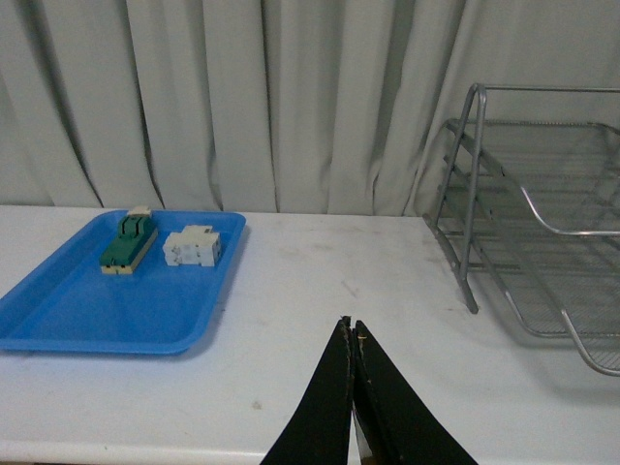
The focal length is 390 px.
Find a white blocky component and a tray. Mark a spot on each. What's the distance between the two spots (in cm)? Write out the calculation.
White blocky component: at (197, 246), depth: about 58.1 cm
Tray: at (68, 307), depth: about 51.1 cm
Offset in the image plane: about 17.2 cm
Depth offset = 58.1 - 51.1 = 7.0 cm
Distance = sqrt(offset in the image plane^2 + depth offset^2) = sqrt(17.2^2 + 7.0^2) = 18.6 cm
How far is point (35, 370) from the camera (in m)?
0.418
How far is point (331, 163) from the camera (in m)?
0.686
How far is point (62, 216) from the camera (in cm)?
74.3
